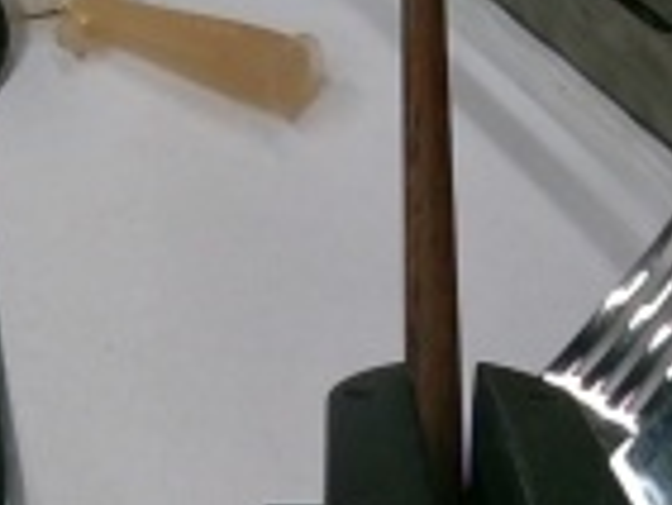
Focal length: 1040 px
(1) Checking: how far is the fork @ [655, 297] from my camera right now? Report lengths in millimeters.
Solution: Approx. 208 mm.
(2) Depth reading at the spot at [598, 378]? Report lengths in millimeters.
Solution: Approx. 200 mm.
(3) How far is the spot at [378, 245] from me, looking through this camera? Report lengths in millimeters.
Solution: Approx. 237 mm.
